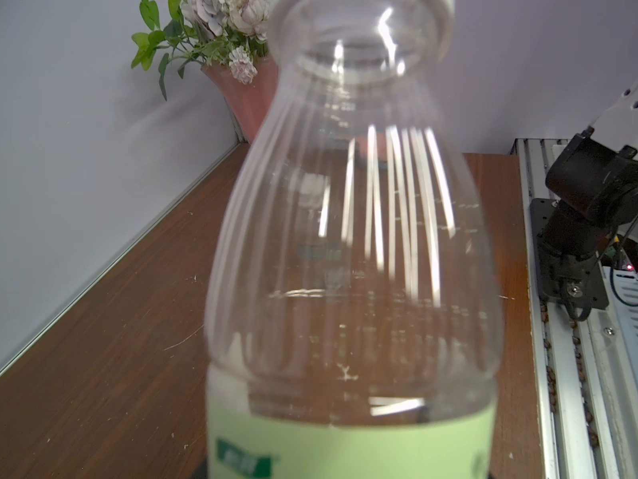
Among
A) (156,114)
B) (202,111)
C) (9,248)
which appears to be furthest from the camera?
(202,111)

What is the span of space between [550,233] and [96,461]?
2.080 feet

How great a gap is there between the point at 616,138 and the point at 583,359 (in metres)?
0.23

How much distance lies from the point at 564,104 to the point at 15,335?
1032 mm

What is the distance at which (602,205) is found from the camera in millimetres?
292

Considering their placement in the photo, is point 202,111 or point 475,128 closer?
point 475,128

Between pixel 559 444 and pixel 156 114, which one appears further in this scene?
pixel 156 114

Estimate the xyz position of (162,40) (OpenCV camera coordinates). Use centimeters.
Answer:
(-24.4, -29.0, 45.3)

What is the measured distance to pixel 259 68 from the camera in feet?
1.53

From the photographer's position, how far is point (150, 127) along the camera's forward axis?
59.0cm

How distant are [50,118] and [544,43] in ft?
2.71

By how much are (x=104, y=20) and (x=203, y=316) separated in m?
0.50

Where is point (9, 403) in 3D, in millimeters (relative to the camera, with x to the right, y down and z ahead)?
(-432, 213, 369)

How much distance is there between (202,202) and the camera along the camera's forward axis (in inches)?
25.10

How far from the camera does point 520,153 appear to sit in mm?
550

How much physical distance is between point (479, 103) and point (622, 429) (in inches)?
21.61

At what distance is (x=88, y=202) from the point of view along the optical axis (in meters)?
0.51

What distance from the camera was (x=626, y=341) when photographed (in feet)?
0.96

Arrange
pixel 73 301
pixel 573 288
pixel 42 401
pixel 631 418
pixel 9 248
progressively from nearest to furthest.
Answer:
pixel 631 418
pixel 573 288
pixel 42 401
pixel 9 248
pixel 73 301

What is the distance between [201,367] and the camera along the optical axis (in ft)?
1.17

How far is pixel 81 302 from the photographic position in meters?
0.48

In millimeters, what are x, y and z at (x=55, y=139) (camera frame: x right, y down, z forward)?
(-420, -148, 454)

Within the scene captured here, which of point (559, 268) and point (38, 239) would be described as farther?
point (38, 239)
